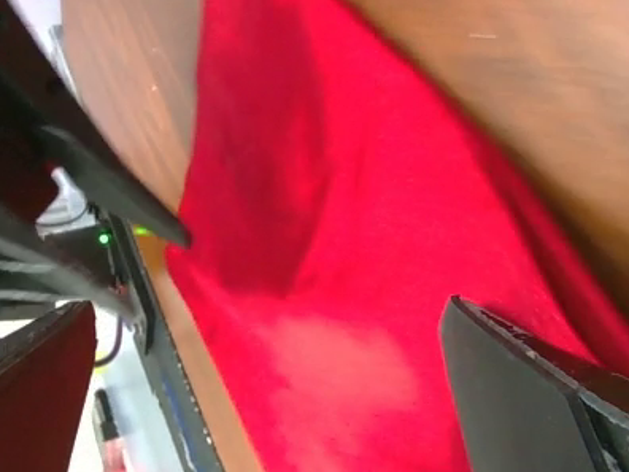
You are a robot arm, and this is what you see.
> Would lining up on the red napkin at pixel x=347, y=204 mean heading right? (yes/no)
Yes.
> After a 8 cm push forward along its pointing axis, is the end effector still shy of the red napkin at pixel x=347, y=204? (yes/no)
No.
